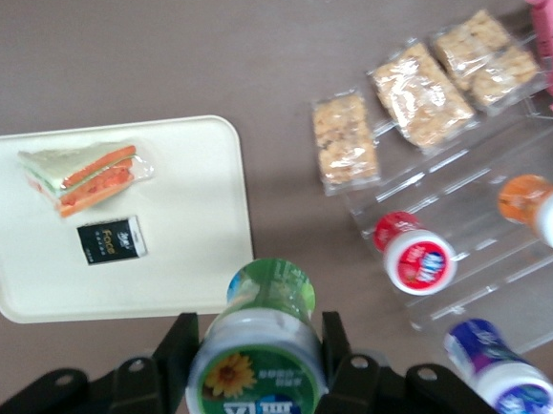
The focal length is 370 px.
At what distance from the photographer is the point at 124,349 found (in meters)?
0.555

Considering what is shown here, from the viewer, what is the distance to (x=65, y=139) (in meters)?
0.476

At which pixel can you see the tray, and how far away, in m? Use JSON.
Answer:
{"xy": [190, 209], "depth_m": 0.489}

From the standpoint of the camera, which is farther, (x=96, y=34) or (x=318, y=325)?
(x=318, y=325)

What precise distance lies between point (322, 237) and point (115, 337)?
0.343 meters

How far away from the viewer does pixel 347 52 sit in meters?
0.426

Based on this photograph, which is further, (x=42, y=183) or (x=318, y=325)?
(x=318, y=325)

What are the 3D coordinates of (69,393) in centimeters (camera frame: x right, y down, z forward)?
(-5.4, 4.9, 9.7)

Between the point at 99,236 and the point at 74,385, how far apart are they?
413 millimetres

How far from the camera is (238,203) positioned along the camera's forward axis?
0.480 m

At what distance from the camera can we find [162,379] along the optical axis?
111mm

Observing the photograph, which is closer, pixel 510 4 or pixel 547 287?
pixel 510 4

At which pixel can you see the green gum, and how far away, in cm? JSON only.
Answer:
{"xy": [256, 356], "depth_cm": 13.4}

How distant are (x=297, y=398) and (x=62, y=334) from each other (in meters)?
0.545

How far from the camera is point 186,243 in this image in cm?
50.1

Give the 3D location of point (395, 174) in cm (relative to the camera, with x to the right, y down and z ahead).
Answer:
(14.9, -4.1, 45.4)

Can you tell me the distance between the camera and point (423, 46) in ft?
1.297

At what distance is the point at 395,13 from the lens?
16.20 inches

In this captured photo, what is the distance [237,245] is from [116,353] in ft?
0.850
